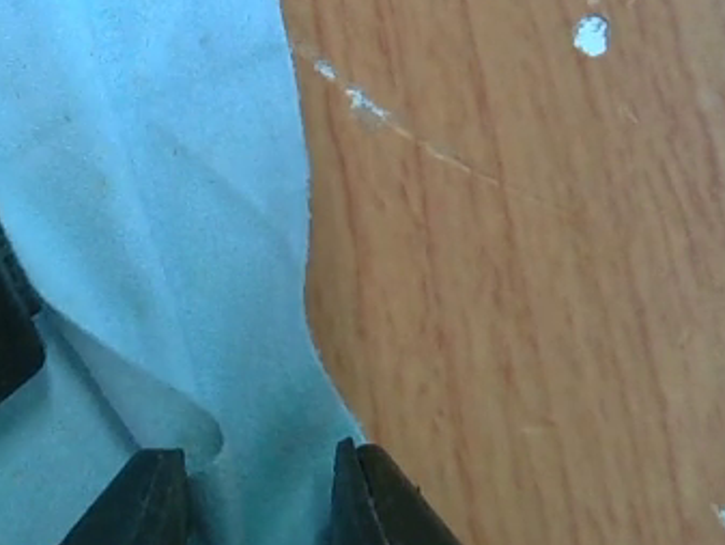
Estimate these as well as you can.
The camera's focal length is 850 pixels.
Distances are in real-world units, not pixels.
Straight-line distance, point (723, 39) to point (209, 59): 6.3 centimetres.
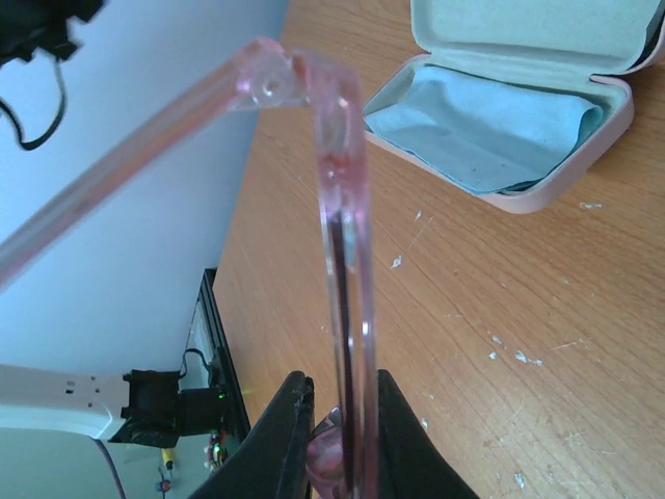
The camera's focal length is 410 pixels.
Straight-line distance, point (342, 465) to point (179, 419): 54.6 centimetres.
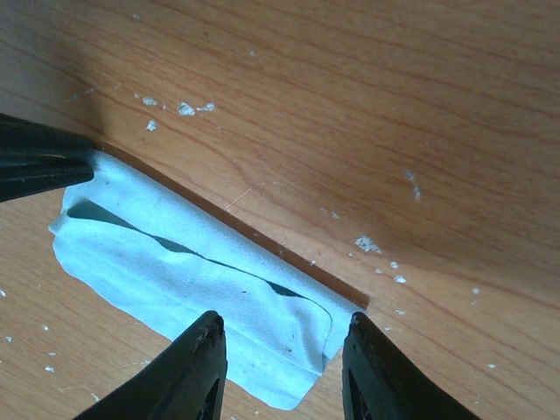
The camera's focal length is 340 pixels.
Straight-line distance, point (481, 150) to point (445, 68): 2.7 centimetres.
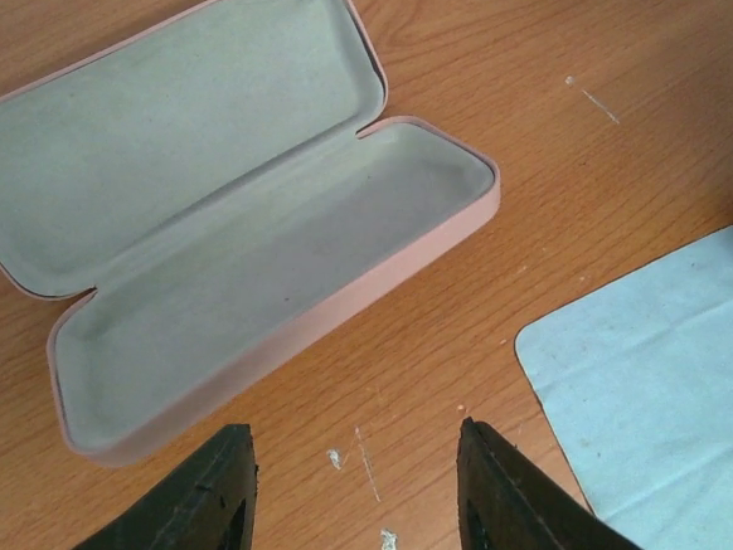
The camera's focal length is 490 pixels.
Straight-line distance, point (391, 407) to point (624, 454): 10.0 centimetres.
